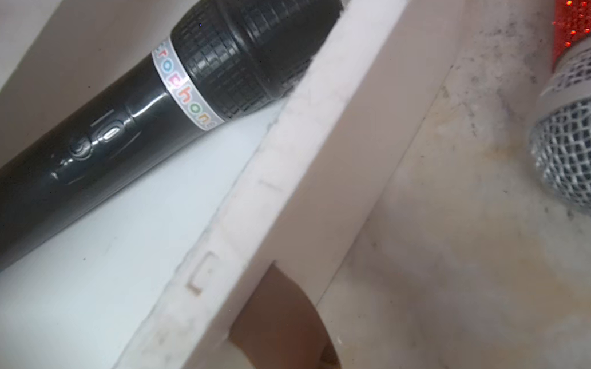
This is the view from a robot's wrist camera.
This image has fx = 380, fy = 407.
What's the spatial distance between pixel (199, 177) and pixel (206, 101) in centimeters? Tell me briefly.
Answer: roughly 3.6 cm
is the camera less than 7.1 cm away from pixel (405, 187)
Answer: no
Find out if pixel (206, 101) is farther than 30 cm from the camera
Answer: no
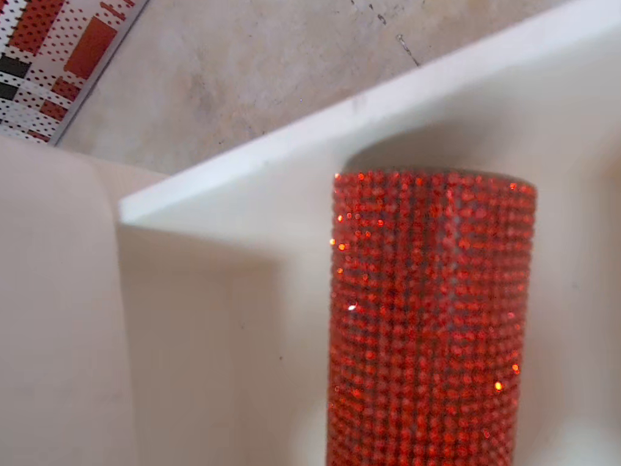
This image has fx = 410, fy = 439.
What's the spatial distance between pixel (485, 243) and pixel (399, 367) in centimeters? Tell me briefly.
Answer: roughly 2.5 cm
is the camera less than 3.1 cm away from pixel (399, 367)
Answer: no
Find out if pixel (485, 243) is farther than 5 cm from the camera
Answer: yes
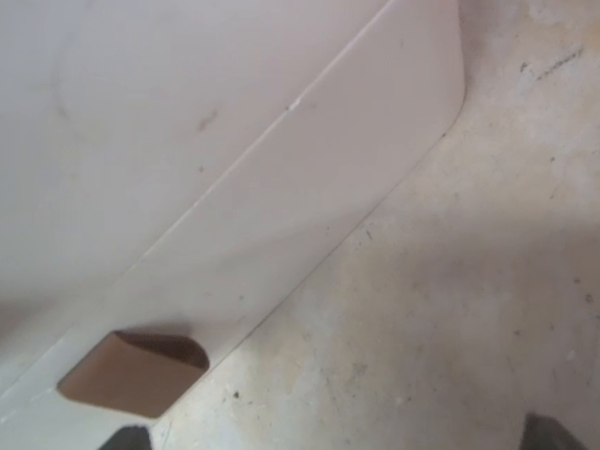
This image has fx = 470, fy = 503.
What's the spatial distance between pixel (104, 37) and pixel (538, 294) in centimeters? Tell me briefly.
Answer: roughly 13.4 cm
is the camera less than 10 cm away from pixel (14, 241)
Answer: yes
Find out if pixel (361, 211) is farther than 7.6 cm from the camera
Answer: yes
